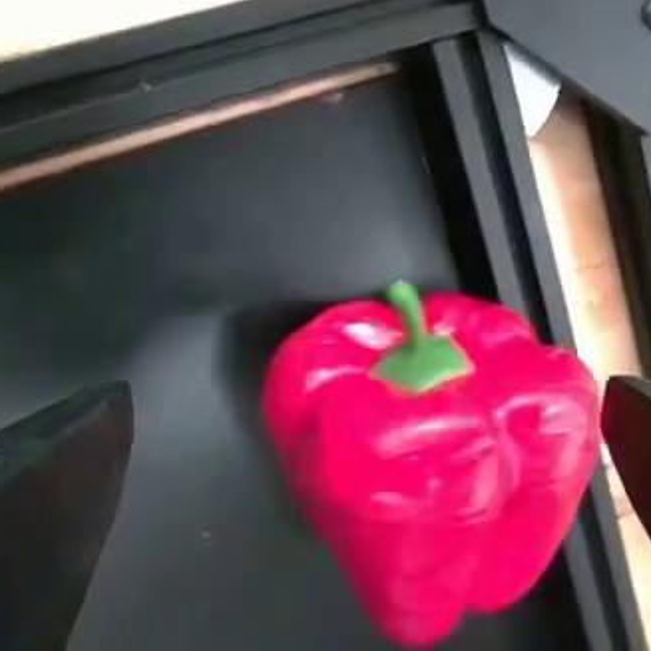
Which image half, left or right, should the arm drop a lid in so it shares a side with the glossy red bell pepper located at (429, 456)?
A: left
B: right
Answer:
B
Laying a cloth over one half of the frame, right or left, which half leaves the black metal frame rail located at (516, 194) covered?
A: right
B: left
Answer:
A
